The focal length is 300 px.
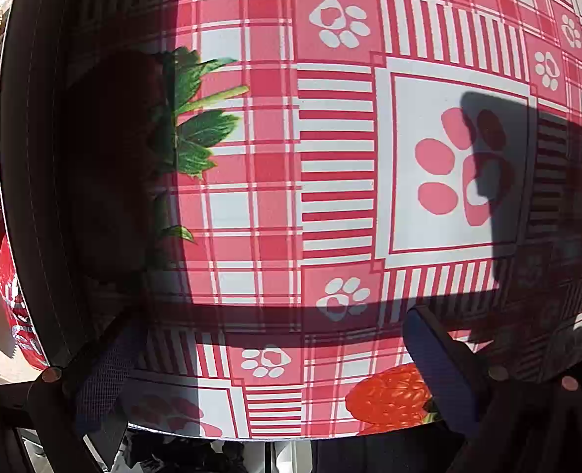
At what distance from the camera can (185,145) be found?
8.4cm

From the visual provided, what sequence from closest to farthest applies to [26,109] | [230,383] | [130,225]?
[26,109] → [130,225] → [230,383]

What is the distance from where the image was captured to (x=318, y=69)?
8.0 centimetres

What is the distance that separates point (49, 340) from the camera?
7.2 cm

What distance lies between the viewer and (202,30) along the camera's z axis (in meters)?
0.073

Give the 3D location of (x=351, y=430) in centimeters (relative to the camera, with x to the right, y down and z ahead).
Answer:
(3.1, 9.7, 12.8)

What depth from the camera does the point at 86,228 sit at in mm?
92

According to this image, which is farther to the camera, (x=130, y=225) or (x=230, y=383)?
(x=230, y=383)

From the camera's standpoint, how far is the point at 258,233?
0.094m

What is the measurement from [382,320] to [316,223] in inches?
1.84

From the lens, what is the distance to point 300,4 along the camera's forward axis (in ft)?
0.238

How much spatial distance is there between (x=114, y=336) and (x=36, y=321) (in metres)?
0.027

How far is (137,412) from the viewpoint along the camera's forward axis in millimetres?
122

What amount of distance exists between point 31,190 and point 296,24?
9.5 centimetres

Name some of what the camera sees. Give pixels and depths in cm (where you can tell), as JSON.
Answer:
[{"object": "red wrapper", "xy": [13, 304]}, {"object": "bin", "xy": [30, 161], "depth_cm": 6.4}]

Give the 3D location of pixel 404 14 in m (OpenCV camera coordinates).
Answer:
(0.039, -0.072, 0.075)

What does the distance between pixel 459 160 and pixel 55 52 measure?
14.5 cm
